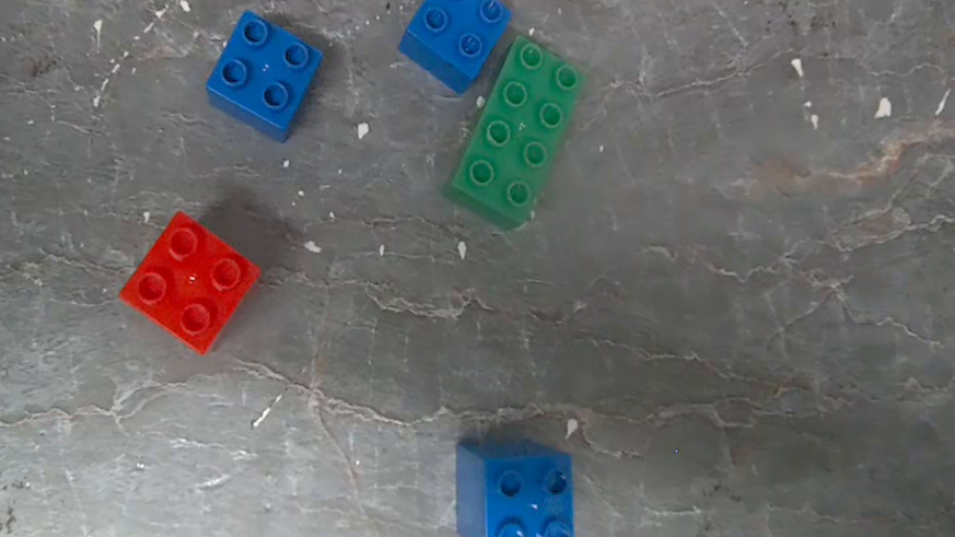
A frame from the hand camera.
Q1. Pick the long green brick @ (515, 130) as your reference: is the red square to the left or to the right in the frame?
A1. Left

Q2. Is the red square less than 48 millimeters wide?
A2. Yes

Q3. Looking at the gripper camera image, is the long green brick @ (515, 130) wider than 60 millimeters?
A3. No

